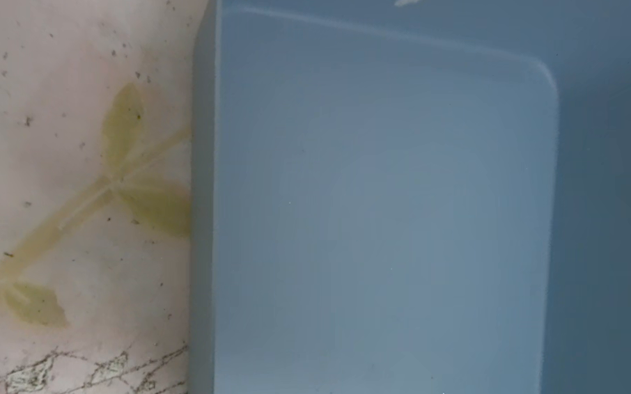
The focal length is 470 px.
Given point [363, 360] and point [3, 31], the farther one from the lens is point [363, 360].
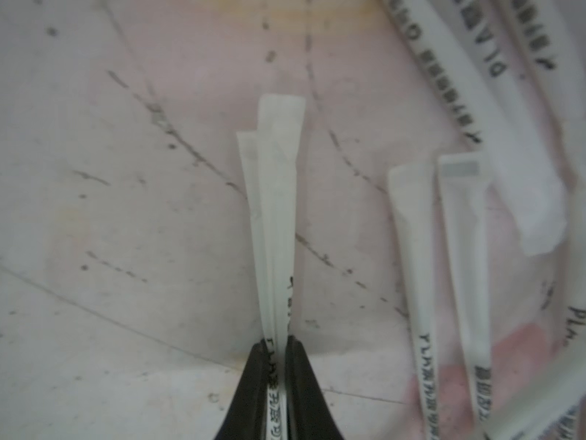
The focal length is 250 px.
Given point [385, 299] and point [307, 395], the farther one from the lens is point [385, 299].
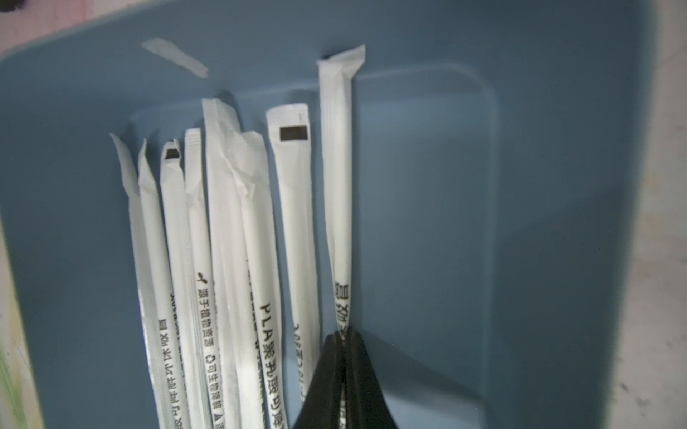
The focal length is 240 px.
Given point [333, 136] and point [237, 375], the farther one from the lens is point [237, 375].
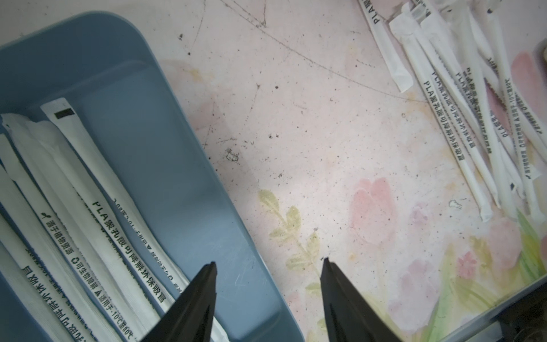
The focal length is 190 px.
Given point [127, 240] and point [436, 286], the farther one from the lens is point [436, 286].
